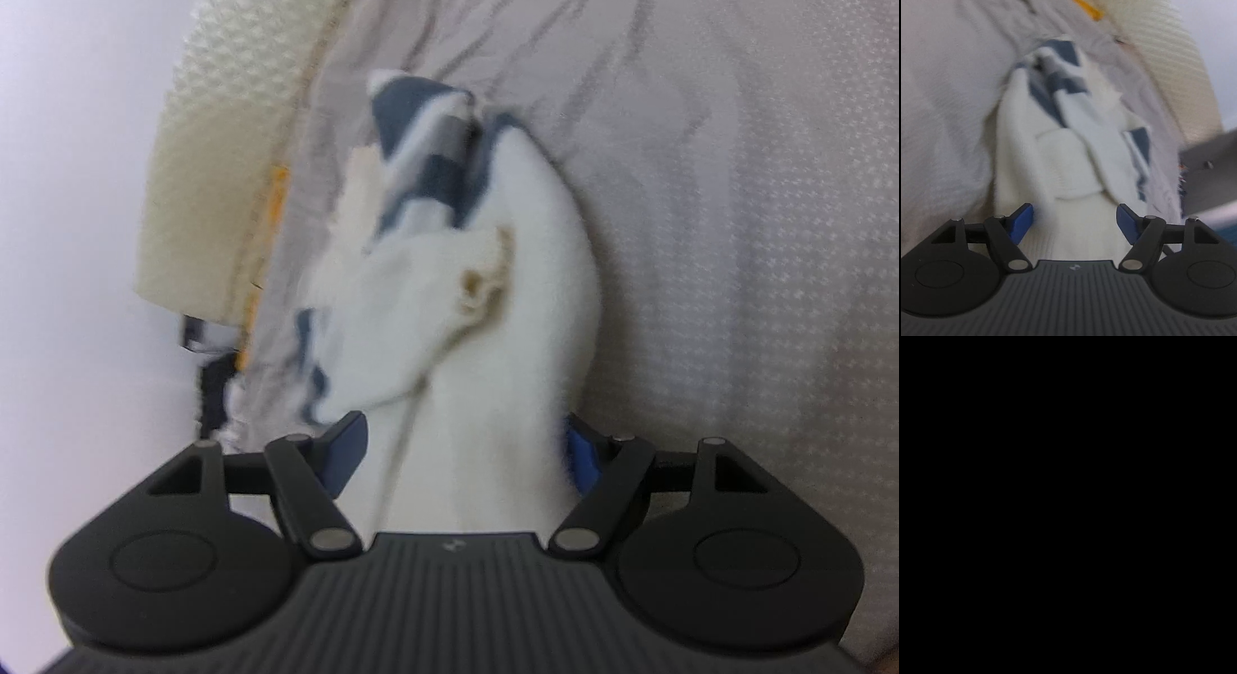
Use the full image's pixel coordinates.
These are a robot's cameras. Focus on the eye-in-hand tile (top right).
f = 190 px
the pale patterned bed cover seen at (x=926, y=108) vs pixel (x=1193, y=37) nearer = pale patterned bed cover seen at (x=926, y=108)
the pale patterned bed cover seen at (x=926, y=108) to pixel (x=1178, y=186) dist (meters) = 1.232
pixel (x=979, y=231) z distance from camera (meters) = 0.089
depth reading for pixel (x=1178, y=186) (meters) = 1.055
